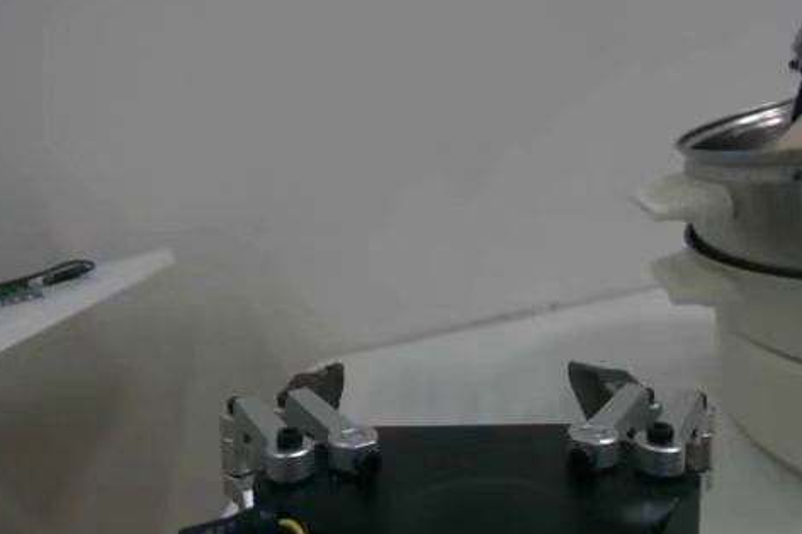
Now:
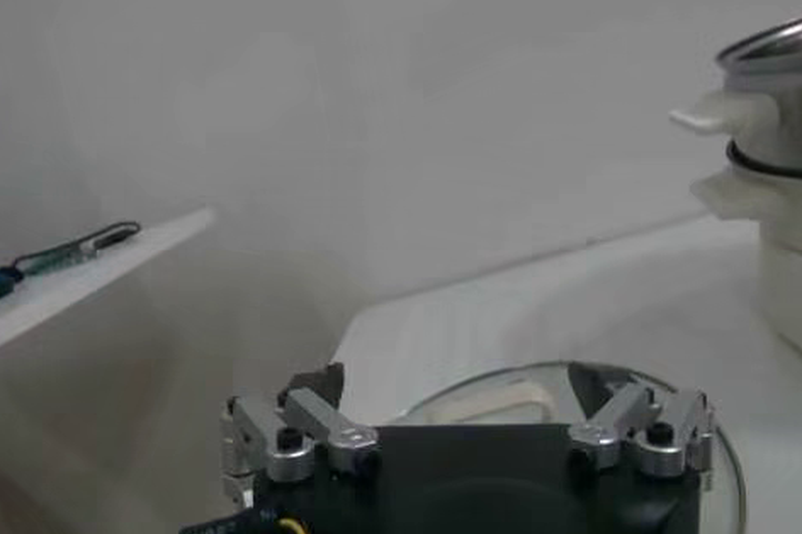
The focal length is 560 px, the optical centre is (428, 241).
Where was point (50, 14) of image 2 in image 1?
[24, 43]
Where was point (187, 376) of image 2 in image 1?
[133, 421]
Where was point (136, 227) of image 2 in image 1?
[90, 264]
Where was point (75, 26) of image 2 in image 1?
[49, 57]
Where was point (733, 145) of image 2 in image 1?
[691, 229]
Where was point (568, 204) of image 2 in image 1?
[534, 267]
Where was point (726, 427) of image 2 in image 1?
hidden
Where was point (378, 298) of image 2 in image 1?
[337, 350]
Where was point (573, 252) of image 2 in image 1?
[537, 315]
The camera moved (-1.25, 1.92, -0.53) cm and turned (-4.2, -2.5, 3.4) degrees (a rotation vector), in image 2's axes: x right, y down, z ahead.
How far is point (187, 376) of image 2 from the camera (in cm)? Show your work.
In image 1: (133, 421)
Lens distortion: small
Corrected for the turn = (133, 421) rotated by (4.2, 2.5, -3.4) degrees = (179, 389)
Disparity in y = 389 - 376 = 13 px
Pixels from centre = 389 - 241 = 148 px
Depth = (focal length × move down - pixels from centre × move ahead) / disparity = (560 × 1.92 - 148 × (-0.53)) / 13 = (1075.2 - (-78.44)) / 13 = 1153.64 / 13 = 88.7 cm
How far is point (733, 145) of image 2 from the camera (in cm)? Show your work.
In image 1: (691, 229)
Lens distortion: small
Corrected for the turn = (691, 229) rotated by (4.2, 2.5, -3.4) degrees = (721, 170)
Disparity in y = 170 - 145 = 25 px
Pixels from centre = 170 - 241 = -71 px
Depth = (focal length × move down - pixels from centre × move ahead) / disparity = (560 × 1.92 - (-71) × (-0.53)) / 25 = (1075.2 - 37.63) / 25 = 1037.57 / 25 = 41.5 cm
